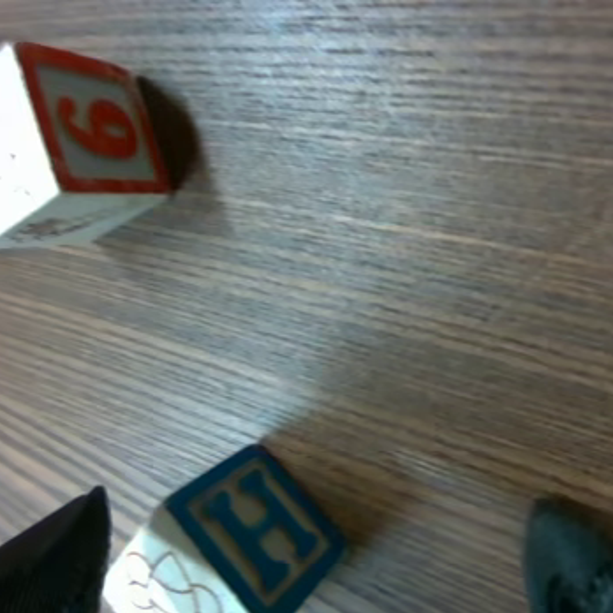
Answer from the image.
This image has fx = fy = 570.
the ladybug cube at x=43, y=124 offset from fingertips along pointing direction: 3.4cm
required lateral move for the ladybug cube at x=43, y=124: Left
